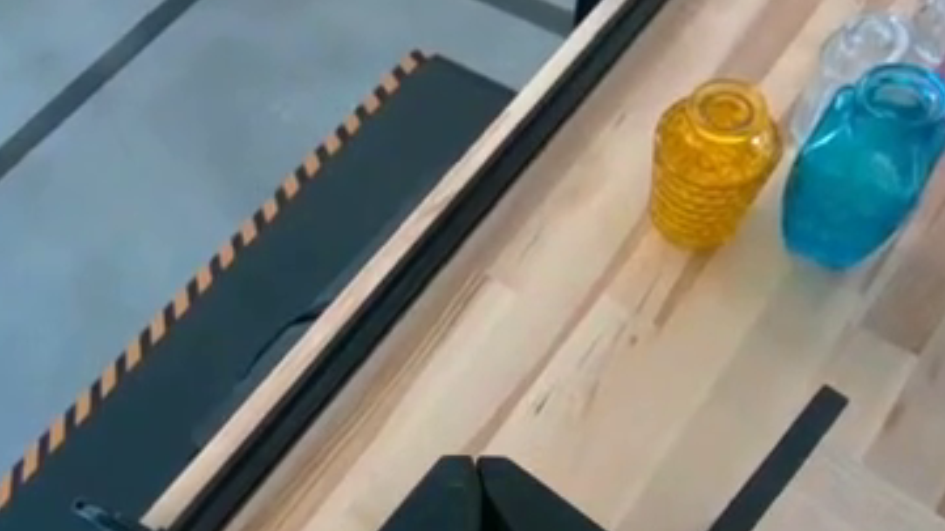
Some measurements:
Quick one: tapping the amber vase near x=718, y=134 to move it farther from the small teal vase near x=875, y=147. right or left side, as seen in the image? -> right
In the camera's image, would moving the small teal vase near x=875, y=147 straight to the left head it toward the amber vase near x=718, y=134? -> yes
